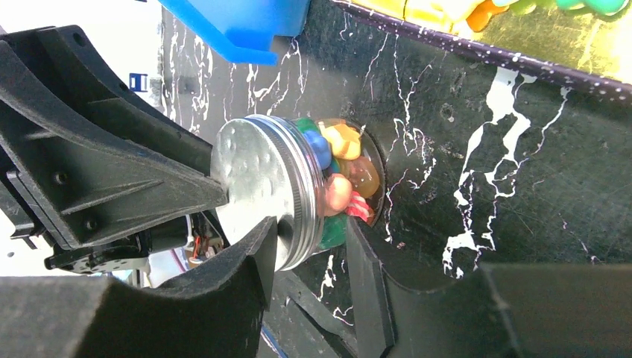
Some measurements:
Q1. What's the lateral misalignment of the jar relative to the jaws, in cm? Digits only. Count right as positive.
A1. -1.7

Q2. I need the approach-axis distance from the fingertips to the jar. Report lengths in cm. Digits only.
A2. 1.8

